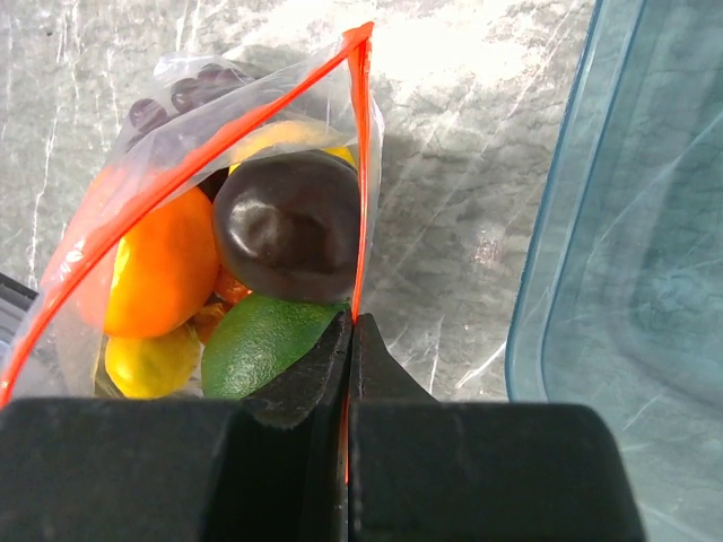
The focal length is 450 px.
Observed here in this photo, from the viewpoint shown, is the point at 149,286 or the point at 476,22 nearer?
the point at 149,286

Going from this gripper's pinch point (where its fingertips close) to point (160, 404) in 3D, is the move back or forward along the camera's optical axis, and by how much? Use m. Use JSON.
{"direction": "back", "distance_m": 0.116}

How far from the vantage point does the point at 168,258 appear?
19.0cm

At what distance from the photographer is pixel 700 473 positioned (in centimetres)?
23.1

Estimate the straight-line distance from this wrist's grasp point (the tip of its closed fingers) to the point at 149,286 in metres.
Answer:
0.098

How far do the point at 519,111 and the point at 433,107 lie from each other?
4.5 centimetres

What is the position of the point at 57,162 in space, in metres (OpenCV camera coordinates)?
(-0.292, -0.100, 0.410)

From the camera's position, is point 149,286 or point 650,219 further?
point 650,219

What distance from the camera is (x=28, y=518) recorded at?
2.9cm

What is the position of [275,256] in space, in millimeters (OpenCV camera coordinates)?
(-33, -4, 155)

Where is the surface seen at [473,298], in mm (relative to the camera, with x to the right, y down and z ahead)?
(61, 18, 262)

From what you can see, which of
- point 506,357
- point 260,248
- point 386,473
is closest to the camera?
point 386,473

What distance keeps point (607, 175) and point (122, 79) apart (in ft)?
1.142

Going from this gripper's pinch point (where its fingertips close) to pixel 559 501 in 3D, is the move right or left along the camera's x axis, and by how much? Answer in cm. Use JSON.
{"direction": "right", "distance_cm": 1.8}

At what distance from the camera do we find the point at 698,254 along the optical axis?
20.5cm

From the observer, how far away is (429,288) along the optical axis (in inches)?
10.73

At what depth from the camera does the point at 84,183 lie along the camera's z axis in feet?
1.315

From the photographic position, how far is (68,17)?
0.349 meters

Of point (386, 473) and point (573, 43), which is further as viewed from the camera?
point (573, 43)

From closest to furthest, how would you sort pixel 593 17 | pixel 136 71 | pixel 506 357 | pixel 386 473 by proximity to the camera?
pixel 386 473
pixel 506 357
pixel 593 17
pixel 136 71

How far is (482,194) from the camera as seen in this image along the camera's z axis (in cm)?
24.2

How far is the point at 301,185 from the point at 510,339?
0.099 meters

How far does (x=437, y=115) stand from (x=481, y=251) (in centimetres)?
7.9

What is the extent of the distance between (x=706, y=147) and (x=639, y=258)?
0.182ft

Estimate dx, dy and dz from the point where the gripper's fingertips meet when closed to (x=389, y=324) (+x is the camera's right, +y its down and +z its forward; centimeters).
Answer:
(1.8, 1.8, 14.4)

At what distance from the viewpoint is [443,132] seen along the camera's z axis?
9.55 inches

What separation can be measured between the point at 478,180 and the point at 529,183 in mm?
27
